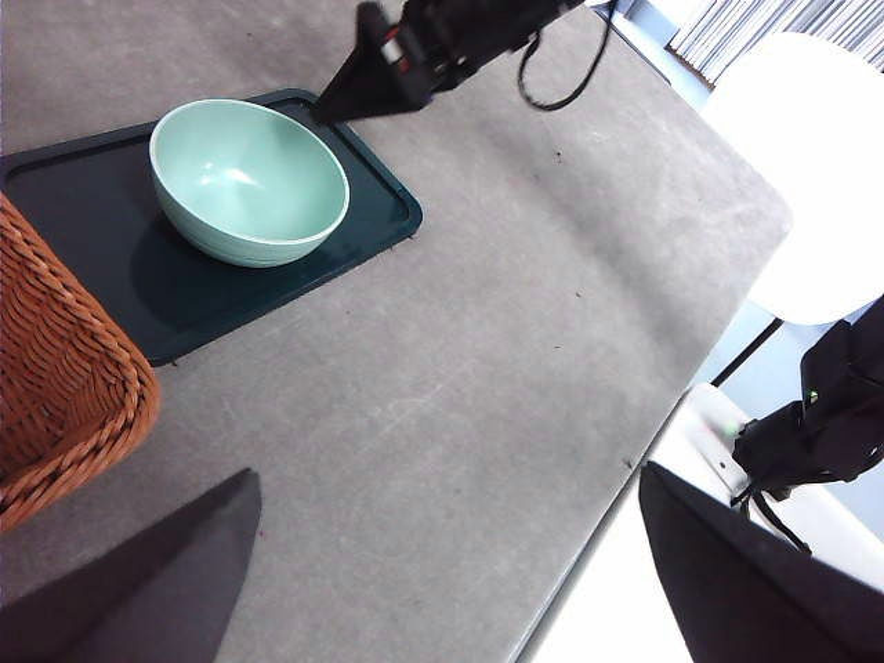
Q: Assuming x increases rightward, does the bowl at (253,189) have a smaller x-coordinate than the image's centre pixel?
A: yes
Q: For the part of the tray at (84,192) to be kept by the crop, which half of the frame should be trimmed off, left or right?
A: right
